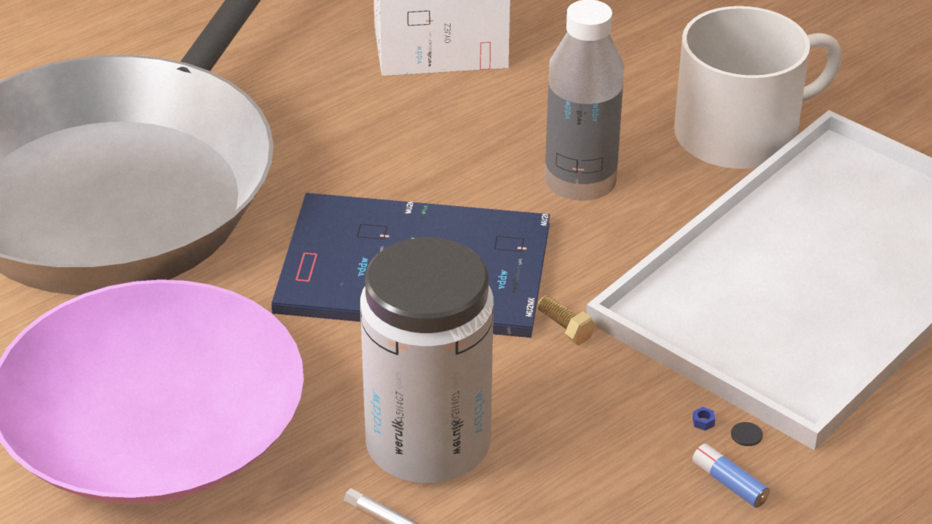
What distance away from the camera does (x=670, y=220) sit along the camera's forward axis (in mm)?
1411

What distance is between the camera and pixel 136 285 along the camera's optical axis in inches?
50.84

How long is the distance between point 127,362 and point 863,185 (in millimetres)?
533

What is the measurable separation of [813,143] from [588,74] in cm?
20.9

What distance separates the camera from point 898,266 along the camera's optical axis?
4.496 feet

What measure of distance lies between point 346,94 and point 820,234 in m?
0.374

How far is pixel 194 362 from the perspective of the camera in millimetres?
1287

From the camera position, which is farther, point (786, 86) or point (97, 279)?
point (786, 86)

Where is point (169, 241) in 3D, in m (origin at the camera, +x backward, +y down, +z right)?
(-1.385, -0.014, -0.203)

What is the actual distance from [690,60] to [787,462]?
1.080ft

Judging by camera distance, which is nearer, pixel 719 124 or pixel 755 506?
pixel 755 506

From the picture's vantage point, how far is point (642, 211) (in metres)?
1.419

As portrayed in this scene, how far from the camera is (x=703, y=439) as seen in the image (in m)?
1.249

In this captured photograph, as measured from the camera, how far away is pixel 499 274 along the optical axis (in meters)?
1.353

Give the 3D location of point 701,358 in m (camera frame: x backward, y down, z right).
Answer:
(-1.300, 0.062, 0.151)

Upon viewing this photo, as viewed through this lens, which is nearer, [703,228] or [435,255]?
[435,255]

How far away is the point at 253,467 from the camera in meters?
1.229

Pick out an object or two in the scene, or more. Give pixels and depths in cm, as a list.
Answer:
- coin [746, 434]: 125.0 cm
- tray [793, 282]: 135.8 cm
